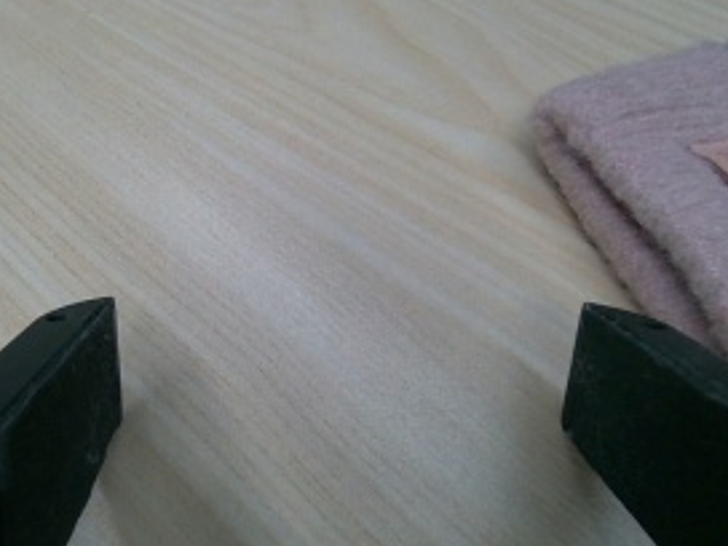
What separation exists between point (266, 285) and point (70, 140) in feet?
0.197

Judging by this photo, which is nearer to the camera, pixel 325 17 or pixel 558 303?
pixel 558 303

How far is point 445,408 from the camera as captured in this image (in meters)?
0.107

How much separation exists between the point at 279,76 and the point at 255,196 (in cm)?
3.8

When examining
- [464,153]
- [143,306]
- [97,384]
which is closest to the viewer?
[97,384]

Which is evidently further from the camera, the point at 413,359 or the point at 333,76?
the point at 333,76

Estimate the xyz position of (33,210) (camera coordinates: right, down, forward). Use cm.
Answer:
(-7.1, -1.4, 11.7)

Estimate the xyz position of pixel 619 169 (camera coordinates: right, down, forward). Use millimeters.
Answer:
(48, -20, 119)

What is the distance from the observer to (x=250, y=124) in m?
0.136

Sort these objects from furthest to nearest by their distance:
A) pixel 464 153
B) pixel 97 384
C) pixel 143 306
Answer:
pixel 464 153 > pixel 143 306 > pixel 97 384

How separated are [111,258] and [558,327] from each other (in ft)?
0.294

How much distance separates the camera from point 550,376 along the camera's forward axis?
0.112m

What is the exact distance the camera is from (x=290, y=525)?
9.3 cm

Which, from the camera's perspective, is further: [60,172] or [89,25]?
[89,25]

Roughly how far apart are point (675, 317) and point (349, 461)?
0.065 meters

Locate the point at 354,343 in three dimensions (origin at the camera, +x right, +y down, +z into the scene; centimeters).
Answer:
(-0.2, 1.3, 11.1)

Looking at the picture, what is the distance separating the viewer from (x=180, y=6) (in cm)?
15.5

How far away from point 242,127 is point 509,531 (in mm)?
100

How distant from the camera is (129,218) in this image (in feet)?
0.390

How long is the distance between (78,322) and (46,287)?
0.141 feet

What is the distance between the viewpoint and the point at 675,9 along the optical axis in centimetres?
17.2

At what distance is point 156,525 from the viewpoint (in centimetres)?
9.0

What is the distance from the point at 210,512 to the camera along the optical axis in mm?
92
